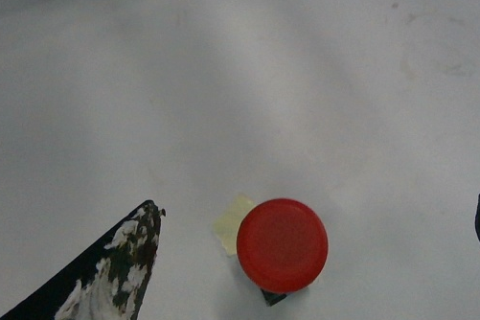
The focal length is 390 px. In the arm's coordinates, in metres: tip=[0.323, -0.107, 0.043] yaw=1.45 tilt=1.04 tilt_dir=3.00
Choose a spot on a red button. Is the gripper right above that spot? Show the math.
Red button: pixel (281, 244)
Spot straight below the gripper: (307, 259)
Gap right in the picture ~ -0.010 m
Gap up in the picture ~ 0.006 m
Picture right, in the arm's axes = (cos(yaw), sin(yaw)) = (cos(1.45), sin(1.45)) = (0.121, 0.993)
Picture up, in the arm's axes = (-sin(yaw), cos(yaw)) = (-0.993, 0.121)
Move = gap right * picture right + gap up * picture up = -0.010 * (0.121, 0.993) + 0.006 * (-0.993, 0.121) = (-0.007, -0.009) m
Goal = tip + move = (0.323, -0.107) + (-0.007, -0.009) = (0.316, -0.116) m
Length of the move = sqrt((-0.007)**2 + (-0.009)**2) = 0.011 m
Lined up (within 0.02 m)? 0.011 < 0.02, so yes
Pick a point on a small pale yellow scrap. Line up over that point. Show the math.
Small pale yellow scrap: pixel (228, 222)
Spot straight below the gripper: (307, 259)
Gap right in the picture ~ -0.041 m
Gap up in the picture ~ 0.034 m
Picture right, in the arm's axes = (cos(yaw), sin(yaw)) = (cos(1.45), sin(1.45)) = (0.121, 0.993)
Picture up, in the arm's axes = (-sin(yaw), cos(yaw)) = (-0.993, 0.121)
Move = gap right * picture right + gap up * picture up = -0.041 * (0.121, 0.993) + 0.034 * (-0.993, 0.121) = (-0.039, -0.037) m
Goal = tip + move = (0.323, -0.107) + (-0.039, -0.037) = (0.284, -0.144) m
Length of the move = sqrt((-0.039)**2 + (-0.037)**2) = 0.054 m
Lined up before moving (within 0.02 m)? 0.054 >= 0.02, so no
